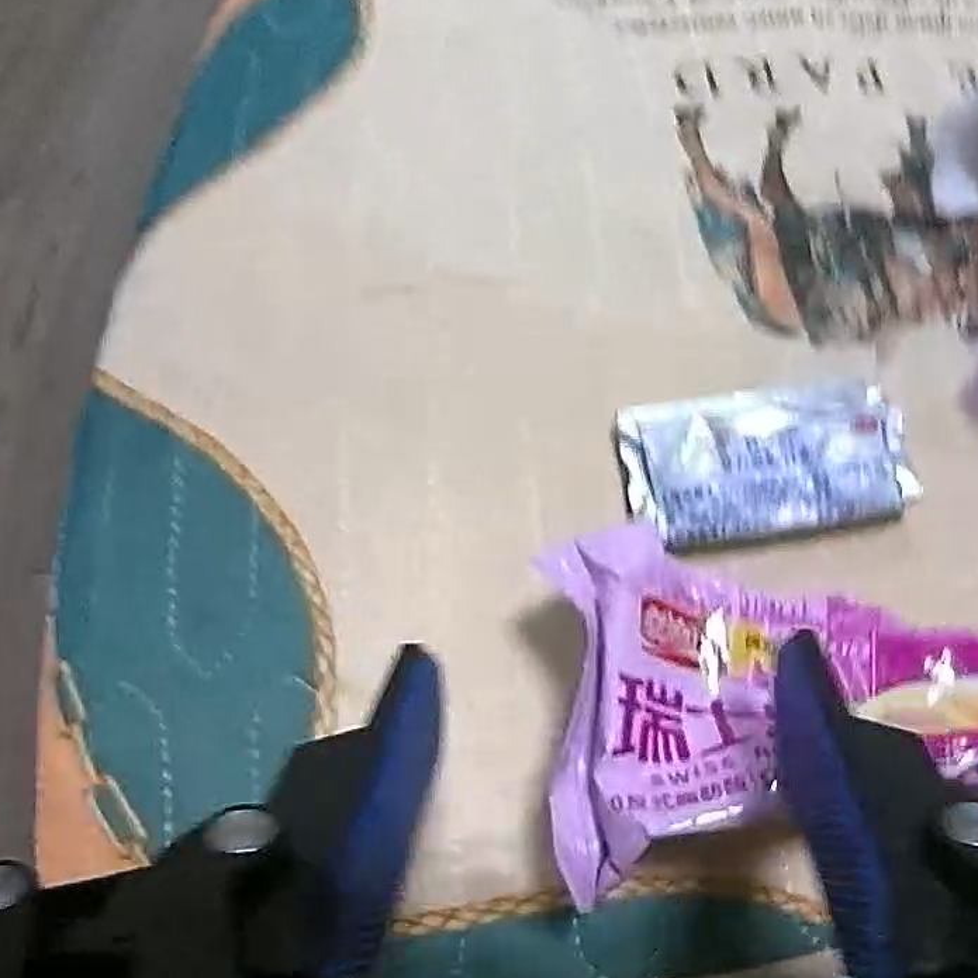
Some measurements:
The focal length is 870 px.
If the frame were rotated by one half-turn, where would the foil packet at 815,455 sit relative to the crinkled purple plastic snack wrapper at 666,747, left or right? -> left
If a spotlight crossed the photo starting at the right edge, would it light the crinkled purple plastic snack wrapper after or before lighting the centre? -> before
